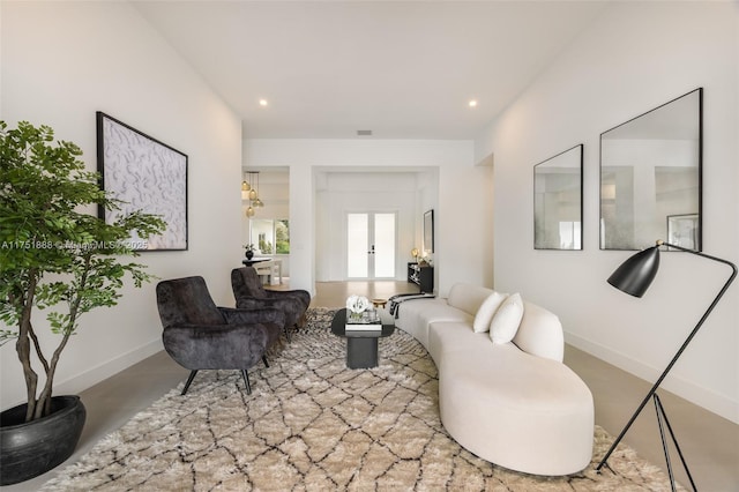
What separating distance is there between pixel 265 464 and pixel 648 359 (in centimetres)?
296

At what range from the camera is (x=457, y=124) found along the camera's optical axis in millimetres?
5660

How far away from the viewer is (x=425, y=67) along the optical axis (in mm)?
3791

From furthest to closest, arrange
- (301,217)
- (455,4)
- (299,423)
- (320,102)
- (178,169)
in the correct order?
1. (301,217)
2. (320,102)
3. (178,169)
4. (455,4)
5. (299,423)

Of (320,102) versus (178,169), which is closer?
(178,169)

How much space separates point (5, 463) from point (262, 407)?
1.18m

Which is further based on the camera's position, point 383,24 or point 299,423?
point 383,24

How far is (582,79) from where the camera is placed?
3.34 m

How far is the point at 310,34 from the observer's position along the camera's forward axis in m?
3.18

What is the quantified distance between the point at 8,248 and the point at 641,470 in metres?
3.00

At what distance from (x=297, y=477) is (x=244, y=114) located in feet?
16.9

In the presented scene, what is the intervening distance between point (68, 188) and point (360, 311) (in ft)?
6.97

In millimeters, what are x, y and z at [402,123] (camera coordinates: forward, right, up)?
(5547, 570, 2129)

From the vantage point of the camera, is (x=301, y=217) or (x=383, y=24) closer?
(x=383, y=24)

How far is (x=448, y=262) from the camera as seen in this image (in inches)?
262

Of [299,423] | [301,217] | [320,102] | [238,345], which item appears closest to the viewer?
[299,423]

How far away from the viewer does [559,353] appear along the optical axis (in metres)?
2.12

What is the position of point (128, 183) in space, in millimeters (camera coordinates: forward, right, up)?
(2846, -2138, 559)

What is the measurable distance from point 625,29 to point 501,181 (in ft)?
8.66

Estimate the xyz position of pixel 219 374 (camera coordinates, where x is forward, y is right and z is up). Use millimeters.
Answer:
(2736, -1277, -1099)

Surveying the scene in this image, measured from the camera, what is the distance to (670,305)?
7.92 feet

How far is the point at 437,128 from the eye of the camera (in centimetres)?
586

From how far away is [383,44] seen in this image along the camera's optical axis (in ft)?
10.9
